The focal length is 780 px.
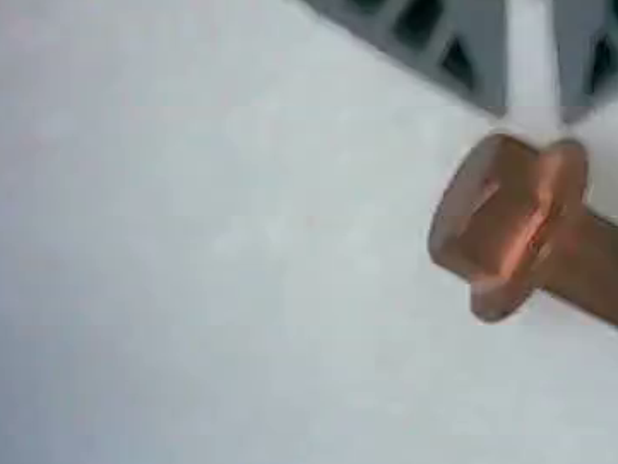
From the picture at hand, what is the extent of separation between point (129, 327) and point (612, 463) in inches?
4.37

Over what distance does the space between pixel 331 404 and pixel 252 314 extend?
2.7 centimetres

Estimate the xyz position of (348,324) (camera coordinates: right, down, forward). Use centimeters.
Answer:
(0.9, 2.1, 18.0)

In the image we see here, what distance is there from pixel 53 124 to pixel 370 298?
0.089 meters

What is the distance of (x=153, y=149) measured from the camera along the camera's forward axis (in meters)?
0.192

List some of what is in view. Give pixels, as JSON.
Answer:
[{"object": "copper bolt", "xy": [507, 218]}]

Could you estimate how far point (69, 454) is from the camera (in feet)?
0.527

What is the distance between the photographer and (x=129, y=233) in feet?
0.598

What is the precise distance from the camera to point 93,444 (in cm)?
16.2

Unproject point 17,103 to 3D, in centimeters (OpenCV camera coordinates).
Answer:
(-7.2, -3.2, 19.2)

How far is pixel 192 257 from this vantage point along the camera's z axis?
18.2cm

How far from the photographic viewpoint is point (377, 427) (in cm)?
17.1

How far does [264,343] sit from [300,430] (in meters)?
0.021

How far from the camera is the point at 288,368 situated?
17.4cm

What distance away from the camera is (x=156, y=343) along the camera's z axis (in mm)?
172
